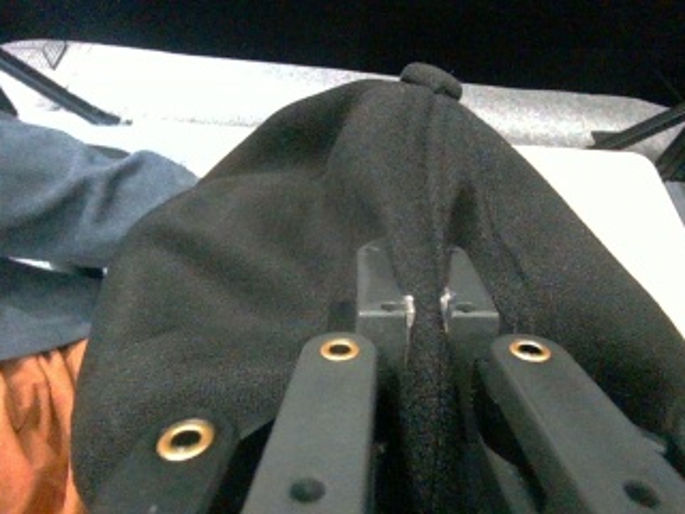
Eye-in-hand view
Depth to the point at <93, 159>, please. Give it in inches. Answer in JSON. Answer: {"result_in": 17.1}
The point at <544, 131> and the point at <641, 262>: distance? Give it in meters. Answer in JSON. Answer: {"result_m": 1.191}
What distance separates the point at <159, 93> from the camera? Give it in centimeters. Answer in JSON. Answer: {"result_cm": 158.2}
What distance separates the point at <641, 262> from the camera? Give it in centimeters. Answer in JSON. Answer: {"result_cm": 54.1}
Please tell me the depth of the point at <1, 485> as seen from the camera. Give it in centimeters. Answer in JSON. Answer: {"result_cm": 35.1}
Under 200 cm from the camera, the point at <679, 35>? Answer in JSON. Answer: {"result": true}
